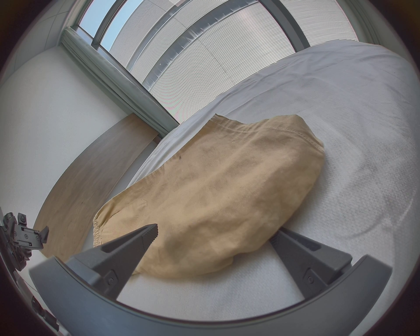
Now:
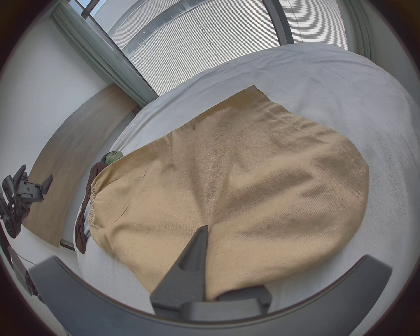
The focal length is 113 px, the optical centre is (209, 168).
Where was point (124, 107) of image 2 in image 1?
[146, 137]
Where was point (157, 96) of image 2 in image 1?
[177, 125]
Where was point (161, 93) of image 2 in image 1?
[181, 121]
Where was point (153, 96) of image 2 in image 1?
[174, 125]
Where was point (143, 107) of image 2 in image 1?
[163, 137]
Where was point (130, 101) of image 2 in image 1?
[151, 130]
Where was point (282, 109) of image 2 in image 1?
moved
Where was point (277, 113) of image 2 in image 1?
moved
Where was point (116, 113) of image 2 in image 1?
[138, 144]
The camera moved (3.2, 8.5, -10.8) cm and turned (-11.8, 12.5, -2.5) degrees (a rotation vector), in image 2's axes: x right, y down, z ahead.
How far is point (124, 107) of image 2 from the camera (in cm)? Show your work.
In image 1: (146, 137)
Lens distortion: too large to triangulate
Estimated depth: about 92.2 cm
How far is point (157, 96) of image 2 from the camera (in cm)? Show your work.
In image 1: (177, 125)
Lens distortion: too large to triangulate
Estimated depth: about 103.0 cm
